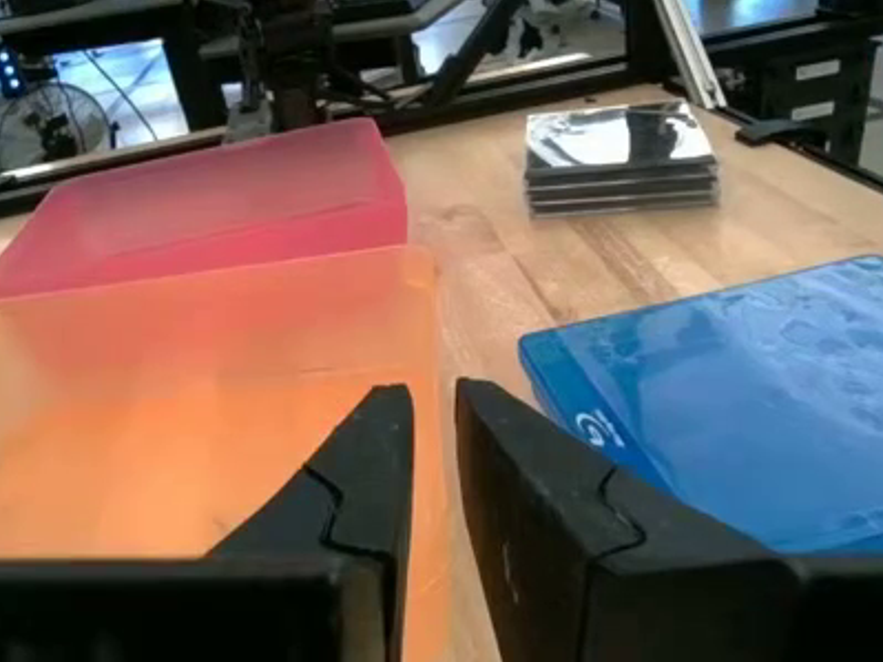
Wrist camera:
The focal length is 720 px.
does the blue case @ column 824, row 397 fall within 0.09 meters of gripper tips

no

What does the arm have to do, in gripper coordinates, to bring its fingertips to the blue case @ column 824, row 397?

0.153 meters to the right, 0.071 meters down, 0.124 meters forward

